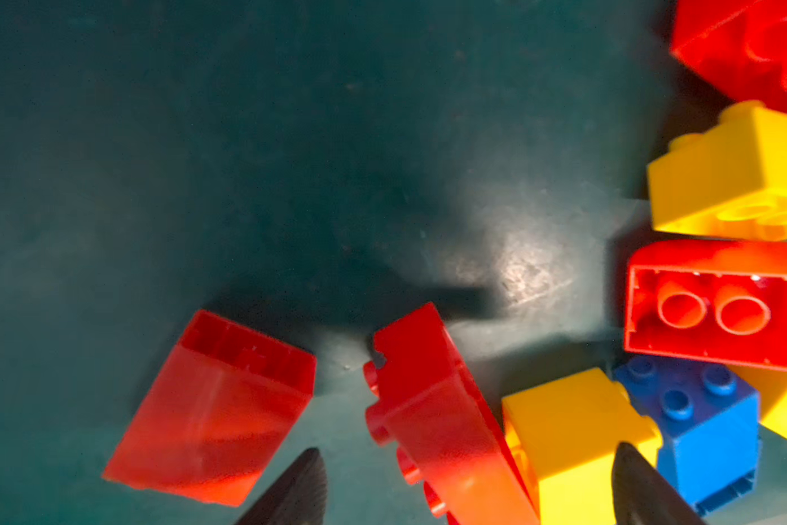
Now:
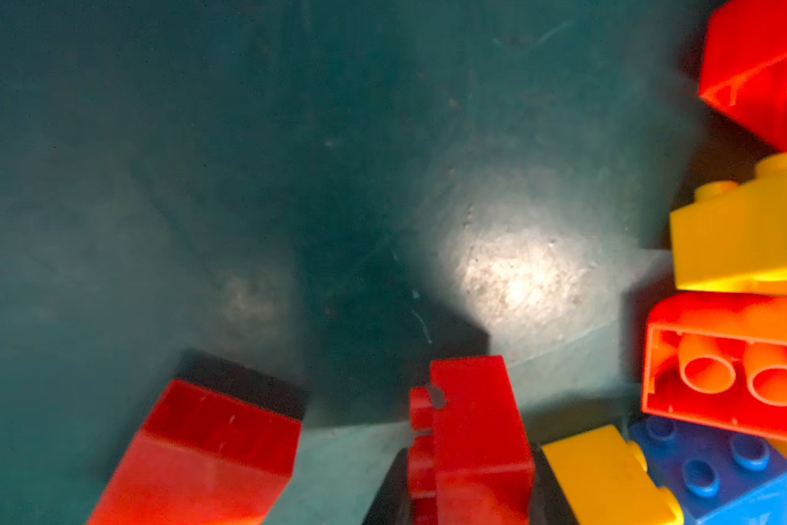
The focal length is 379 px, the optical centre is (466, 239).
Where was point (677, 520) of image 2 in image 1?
[657, 439]
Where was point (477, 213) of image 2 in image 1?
[479, 159]
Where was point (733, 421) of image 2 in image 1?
[704, 353]
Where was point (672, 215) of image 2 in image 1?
[649, 166]
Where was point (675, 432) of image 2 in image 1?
[654, 369]
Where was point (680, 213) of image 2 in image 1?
[656, 163]
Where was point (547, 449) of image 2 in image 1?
[535, 390]
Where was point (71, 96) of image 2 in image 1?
[121, 33]
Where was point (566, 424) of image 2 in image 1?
[557, 366]
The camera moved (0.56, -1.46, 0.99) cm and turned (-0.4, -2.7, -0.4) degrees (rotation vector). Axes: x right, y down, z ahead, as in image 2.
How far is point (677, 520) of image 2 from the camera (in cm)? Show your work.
Same point in image 1: (657, 439)
Lens distortion: small, but non-square pixels can throw off triangulation
Depth by eye ≈ 9.8 cm
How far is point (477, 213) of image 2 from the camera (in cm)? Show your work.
Same point in image 1: (479, 159)
Lens distortion: small
With the camera's turn undone = (479, 159) rotated by (0.4, 2.7, 0.4) degrees = (498, 156)
Shift in y = 156 − 213 = -57 px
Pixels from centre = 156 − 239 = -83 px
Depth = (focal length × move down − pixels from centre × move ahead) ÷ shift = (379 × (-1.46) − (-83) × 0.99) ÷ (-57) = (-553.34 − (-82.17)) ÷ (-57) = -471.17 ÷ (-57) = 8.3 cm
